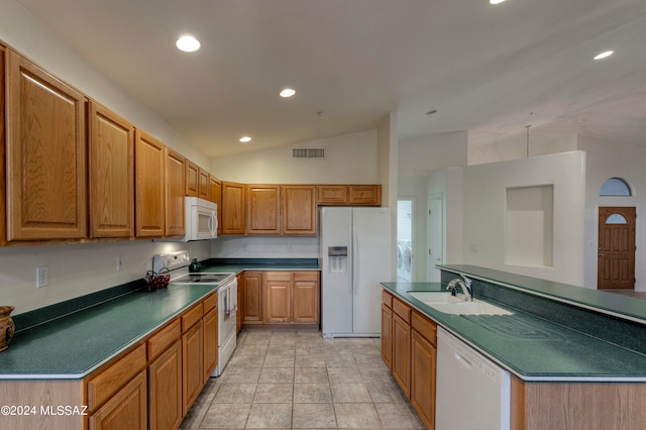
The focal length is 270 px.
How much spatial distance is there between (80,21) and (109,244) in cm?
151

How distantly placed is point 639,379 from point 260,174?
4.41 m

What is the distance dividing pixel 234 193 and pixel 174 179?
1.62 meters

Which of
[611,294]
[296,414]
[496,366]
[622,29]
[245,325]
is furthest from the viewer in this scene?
[245,325]

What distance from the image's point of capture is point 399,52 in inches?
94.0

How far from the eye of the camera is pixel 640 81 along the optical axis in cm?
381

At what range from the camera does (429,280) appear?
215 inches

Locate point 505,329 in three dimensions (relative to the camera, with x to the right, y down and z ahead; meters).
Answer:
(1.06, 0.67, 1.60)

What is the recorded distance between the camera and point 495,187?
4809 millimetres

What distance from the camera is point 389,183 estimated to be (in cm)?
396

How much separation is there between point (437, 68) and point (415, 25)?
0.85 metres

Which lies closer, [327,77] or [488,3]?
[488,3]

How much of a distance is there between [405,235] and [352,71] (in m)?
4.02

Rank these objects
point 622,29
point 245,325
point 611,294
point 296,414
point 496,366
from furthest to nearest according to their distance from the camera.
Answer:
point 245,325, point 622,29, point 296,414, point 611,294, point 496,366

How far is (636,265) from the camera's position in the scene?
6.75 metres

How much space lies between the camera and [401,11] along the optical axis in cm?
188

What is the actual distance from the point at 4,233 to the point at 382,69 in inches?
110

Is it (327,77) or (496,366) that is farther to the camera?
(327,77)

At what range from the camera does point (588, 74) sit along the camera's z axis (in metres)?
3.51

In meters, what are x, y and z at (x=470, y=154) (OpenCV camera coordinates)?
(3.80, -1.54, 7.05)

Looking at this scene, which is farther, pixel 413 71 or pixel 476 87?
pixel 476 87

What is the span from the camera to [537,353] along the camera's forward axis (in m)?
1.29

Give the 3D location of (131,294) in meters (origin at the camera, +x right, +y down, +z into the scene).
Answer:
(-1.66, 0.69, 2.38)
